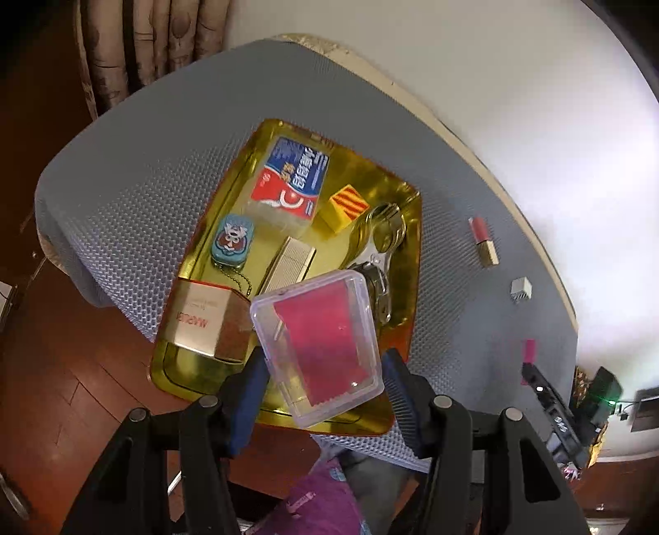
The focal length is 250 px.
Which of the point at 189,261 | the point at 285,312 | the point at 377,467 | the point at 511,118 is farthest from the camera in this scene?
the point at 511,118

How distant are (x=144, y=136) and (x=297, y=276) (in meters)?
0.251

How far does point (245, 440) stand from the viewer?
0.234 feet

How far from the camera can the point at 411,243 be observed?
9.20 inches

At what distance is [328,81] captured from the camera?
1.076 ft

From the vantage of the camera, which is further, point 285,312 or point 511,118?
point 511,118

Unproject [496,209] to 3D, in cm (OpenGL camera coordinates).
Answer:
(34.1, 14.7, -40.4)

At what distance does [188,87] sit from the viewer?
23.5 centimetres

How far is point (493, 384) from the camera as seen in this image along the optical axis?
290 millimetres

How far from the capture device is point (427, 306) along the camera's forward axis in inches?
10.86

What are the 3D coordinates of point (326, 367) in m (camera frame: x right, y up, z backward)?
(0.001, -0.041, -0.118)

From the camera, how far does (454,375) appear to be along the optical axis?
27.0 cm

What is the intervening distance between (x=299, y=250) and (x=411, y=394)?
0.151 metres

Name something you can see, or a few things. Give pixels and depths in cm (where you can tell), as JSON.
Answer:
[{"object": "yellow striped cube", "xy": [344, 205], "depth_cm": 22.1}, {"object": "blue tag", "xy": [232, 240], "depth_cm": 18.4}, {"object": "clear plastic case", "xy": [317, 350]}, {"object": "lipstick", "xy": [484, 241], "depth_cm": 33.3}, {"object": "toothpaste box", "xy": [290, 183], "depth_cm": 19.9}, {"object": "gold tin", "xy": [407, 202], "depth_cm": 24.8}]

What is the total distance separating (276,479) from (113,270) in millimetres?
809

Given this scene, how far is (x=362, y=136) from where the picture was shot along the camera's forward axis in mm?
312

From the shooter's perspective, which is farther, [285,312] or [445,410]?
[285,312]

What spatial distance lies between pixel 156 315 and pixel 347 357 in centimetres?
16.3
